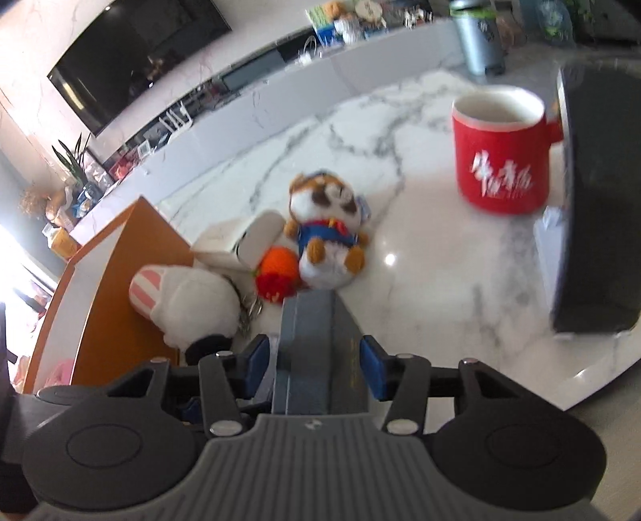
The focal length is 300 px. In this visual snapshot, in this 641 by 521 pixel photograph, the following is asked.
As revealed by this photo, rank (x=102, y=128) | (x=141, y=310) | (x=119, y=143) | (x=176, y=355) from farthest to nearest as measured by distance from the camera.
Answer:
1. (x=119, y=143)
2. (x=102, y=128)
3. (x=176, y=355)
4. (x=141, y=310)

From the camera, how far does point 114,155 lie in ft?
5.944

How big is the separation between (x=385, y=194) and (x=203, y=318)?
8.81 inches

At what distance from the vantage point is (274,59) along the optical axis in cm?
156.3

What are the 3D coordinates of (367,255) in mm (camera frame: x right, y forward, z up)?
(47, 277, 14)

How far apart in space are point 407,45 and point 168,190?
1791mm

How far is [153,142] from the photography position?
1.783 meters

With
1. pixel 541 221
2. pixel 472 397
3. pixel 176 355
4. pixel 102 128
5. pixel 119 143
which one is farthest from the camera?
pixel 119 143

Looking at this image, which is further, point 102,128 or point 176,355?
point 102,128

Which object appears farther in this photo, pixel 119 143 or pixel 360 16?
pixel 119 143

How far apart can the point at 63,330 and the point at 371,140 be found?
55.4 cm

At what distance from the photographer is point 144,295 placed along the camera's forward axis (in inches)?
9.63

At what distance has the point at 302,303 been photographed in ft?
0.492

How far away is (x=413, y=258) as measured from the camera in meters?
0.253

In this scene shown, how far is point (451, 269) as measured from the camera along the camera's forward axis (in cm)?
22.9

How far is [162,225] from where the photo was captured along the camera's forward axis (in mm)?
370

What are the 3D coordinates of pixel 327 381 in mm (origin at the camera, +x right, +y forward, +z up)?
(5, 121, -46)

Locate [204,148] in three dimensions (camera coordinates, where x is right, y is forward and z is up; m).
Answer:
(-0.697, 1.675, 0.764)

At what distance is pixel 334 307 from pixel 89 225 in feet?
8.616

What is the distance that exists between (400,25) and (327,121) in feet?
4.855

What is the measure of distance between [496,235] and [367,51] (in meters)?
1.617

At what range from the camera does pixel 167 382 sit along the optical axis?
7.6 cm

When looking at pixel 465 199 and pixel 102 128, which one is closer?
pixel 465 199
